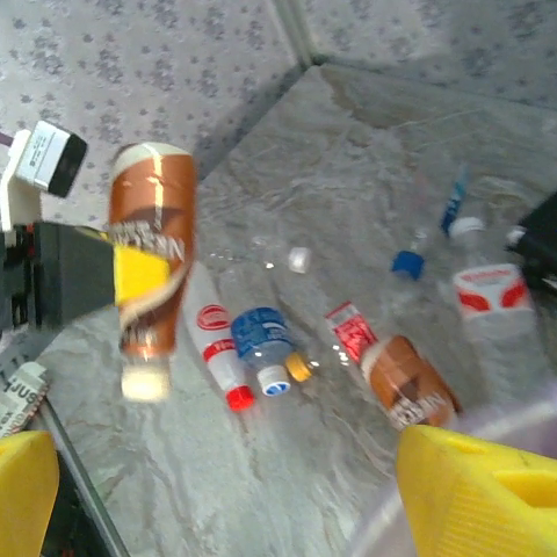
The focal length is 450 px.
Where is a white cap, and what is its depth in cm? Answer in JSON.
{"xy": [273, 377], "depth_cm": 48.1}
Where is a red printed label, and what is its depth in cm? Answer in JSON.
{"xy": [348, 324], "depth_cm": 45.4}
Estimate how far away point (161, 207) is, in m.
0.289
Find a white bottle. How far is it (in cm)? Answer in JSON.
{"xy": [205, 316], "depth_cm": 55.7}
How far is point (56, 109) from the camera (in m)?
0.622
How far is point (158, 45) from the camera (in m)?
0.664
